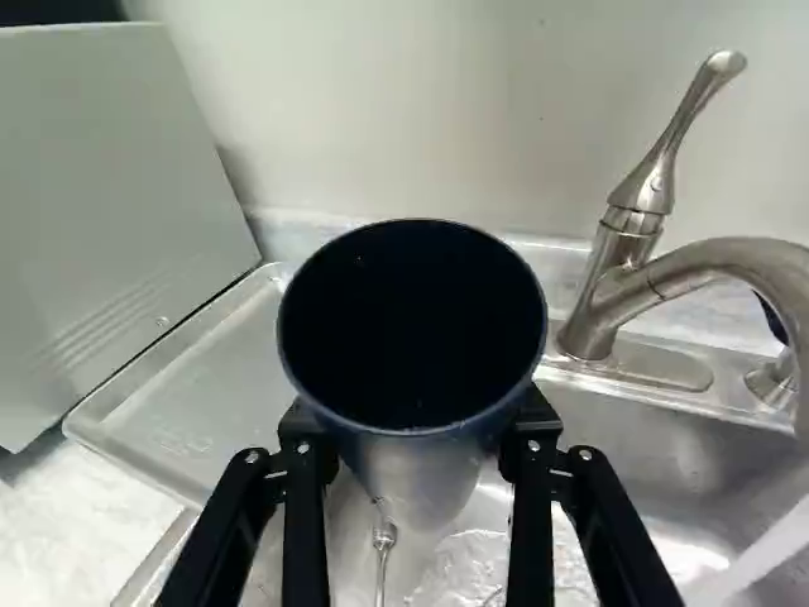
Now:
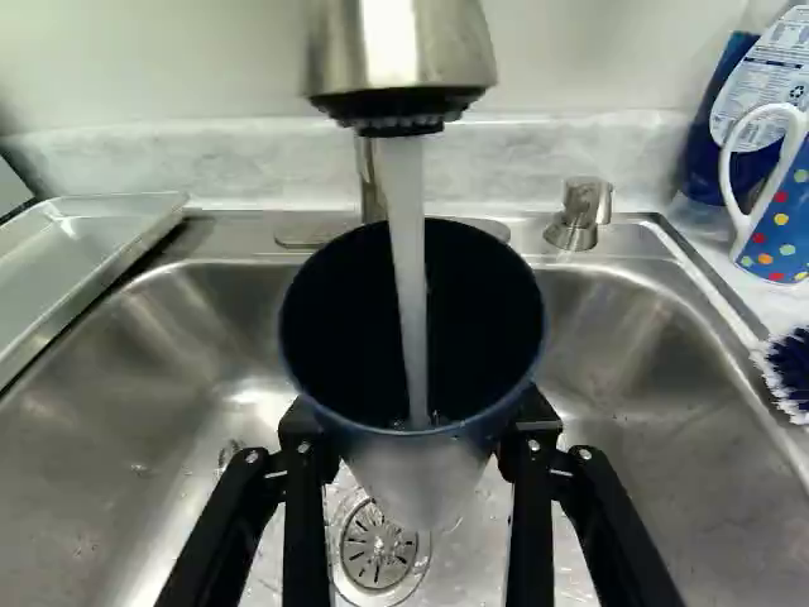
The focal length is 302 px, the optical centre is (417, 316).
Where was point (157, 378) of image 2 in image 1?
hidden
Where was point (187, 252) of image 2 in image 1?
hidden
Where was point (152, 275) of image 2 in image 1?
hidden
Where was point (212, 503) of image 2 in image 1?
on the gripper
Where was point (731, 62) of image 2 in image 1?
out of view
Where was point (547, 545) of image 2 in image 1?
on the gripper
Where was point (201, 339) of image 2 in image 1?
hidden
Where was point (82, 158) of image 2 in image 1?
[306, 236]
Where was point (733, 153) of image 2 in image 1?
out of view
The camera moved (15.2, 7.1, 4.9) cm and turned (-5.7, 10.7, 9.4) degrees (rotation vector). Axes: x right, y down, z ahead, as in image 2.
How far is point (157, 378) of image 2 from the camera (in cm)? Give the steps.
Match in image 1: hidden, so can't triangulate
Estimated depth ≈ 32.5 cm
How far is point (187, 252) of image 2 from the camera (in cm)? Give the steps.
Match in image 1: hidden, so can't triangulate
Estimated depth ≈ 33.0 cm
